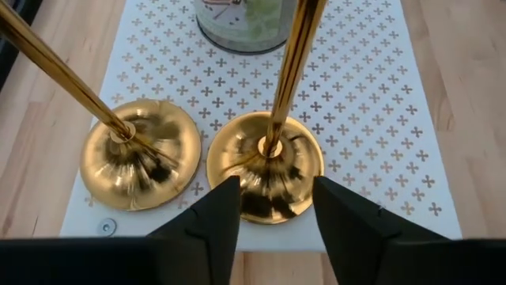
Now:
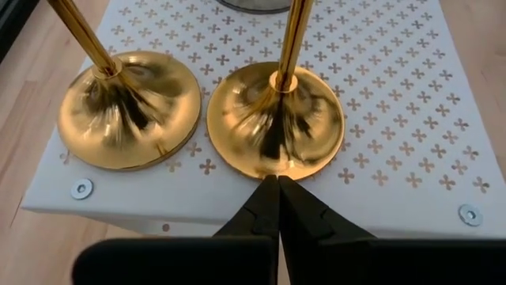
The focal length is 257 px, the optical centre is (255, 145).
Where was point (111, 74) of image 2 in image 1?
[128, 137]
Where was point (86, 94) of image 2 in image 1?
[104, 147]
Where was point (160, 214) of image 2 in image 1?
hidden
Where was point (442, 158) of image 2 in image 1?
[404, 187]
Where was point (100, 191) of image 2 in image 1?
[122, 229]
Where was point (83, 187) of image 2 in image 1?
[107, 226]
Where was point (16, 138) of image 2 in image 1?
[27, 158]
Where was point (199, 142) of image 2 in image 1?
[201, 182]
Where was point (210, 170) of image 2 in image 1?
hidden
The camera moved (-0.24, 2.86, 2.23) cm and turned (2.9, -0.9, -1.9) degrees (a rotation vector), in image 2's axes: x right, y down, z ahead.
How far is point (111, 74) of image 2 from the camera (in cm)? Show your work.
Same point in image 1: (128, 137)
Lens distortion: small
Corrected for the turn = (128, 137) rotated by (-2.9, 0.9, 1.9) degrees = (133, 146)
Parallax in y = 146 - 74 = 72 px
Pixels from centre = 146 - 145 = 1 px
Depth = (focal length * move down - pixels from centre * move ahead) / parallax = (257 * 2.86 - 1 * 2.23) / 72 = (735.02 - 2.23) / 72 = 732.79 / 72 = 10.2 cm
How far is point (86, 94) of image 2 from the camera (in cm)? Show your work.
Same point in image 1: (104, 147)
Lens distortion: small
Corrected for the turn = (104, 147) rotated by (-2.9, 0.9, 1.9) degrees = (109, 155)
Parallax in y = 155 - 94 = 61 px
Pixels from centre = 155 - 145 = 10 px
Depth = (focal length * move down - pixels from centre * move ahead) / parallax = (257 * 2.86 - 10 * 2.23) / 61 = (735.02 - 22.3) / 61 = 712.72 / 61 = 11.7 cm
